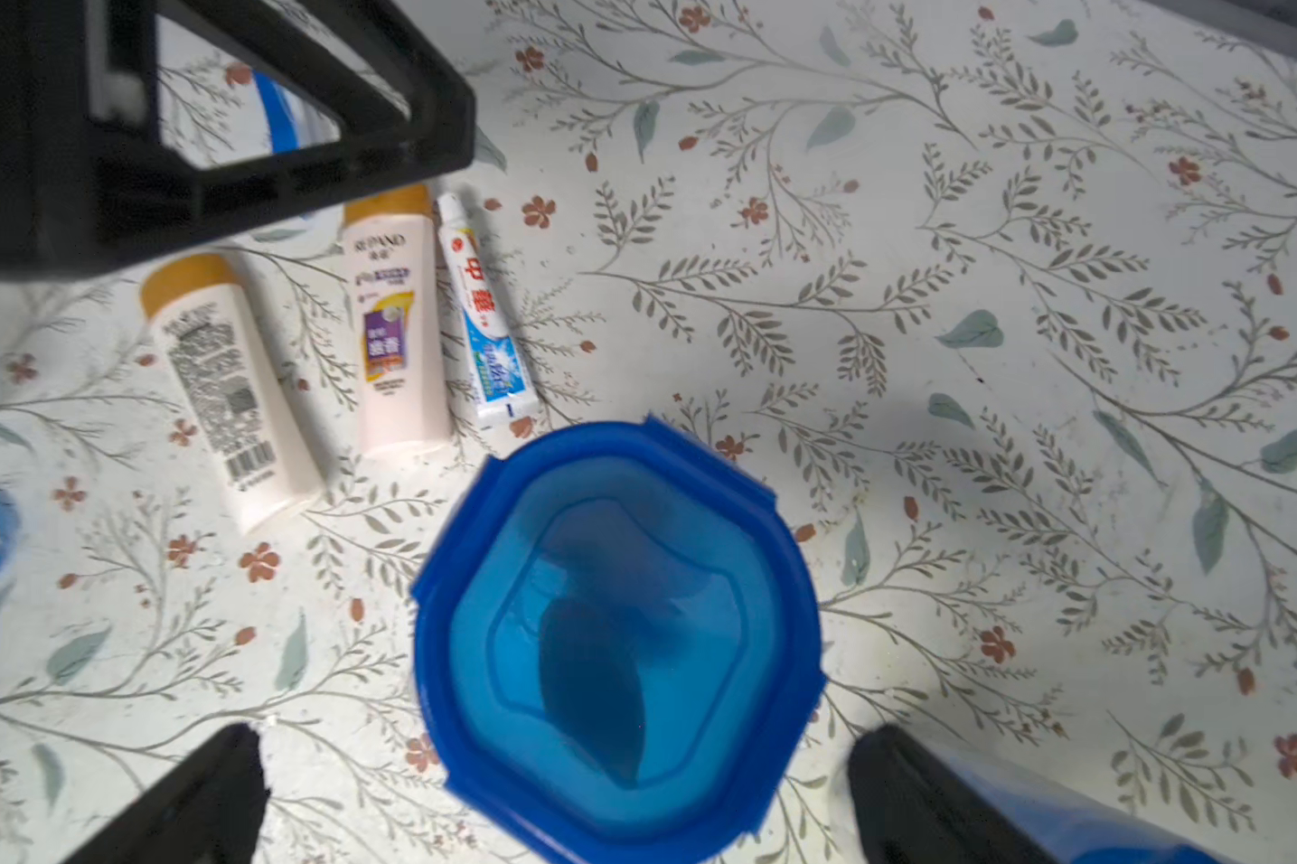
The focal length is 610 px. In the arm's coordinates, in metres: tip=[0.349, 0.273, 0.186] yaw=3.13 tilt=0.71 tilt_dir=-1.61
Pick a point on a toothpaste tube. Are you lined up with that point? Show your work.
Toothpaste tube: pixel (483, 322)
Going straight down, the gripper lands at: (569, 710)
Error right in the picture ≈ -0.038 m
Error up in the picture ≈ 0.132 m
Picture right, in the arm's axes = (cos(yaw), sin(yaw)) = (cos(3.13), sin(3.13)) = (-1.000, 0.012)
Picture up, in the arm's axes = (-sin(yaw), cos(yaw)) = (-0.012, -1.000)
Move = error right · picture right + error up · picture up = -0.038 · (-1.000, 0.012) + 0.132 · (-0.012, -1.000) = (0.036, -0.132) m
Goal = tip + move = (0.349, 0.273) + (0.036, -0.132) = (0.385, 0.141) m
Distance to move = √(0.036² + (-0.132)²) = 0.137 m
Lined up (within 0.02 m)? 0.137 ≥ 0.02, so no
